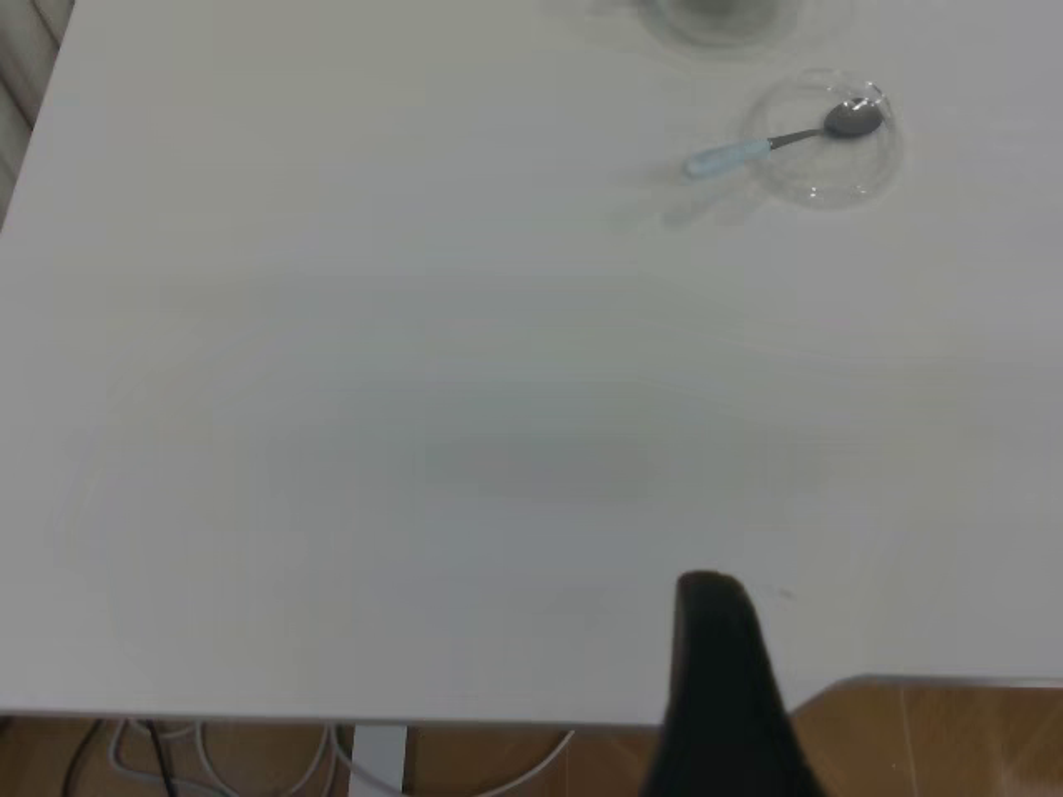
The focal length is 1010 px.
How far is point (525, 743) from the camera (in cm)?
132.0
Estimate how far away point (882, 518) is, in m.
0.485
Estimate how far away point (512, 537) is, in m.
0.482
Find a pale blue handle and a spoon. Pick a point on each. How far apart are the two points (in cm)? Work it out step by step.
Pale blue handle: at (715, 161), depth ≈ 57.1 cm
Spoon: at (857, 117), depth ≈ 58.2 cm
Gap in the image plane ≈ 8.7 cm
Depth gap = 58.2 − 57.1 = 1.1 cm
Total distance = √(gap in the image plane² + depth gap²) = √(8.7² + 1.1²) = 8.8 cm
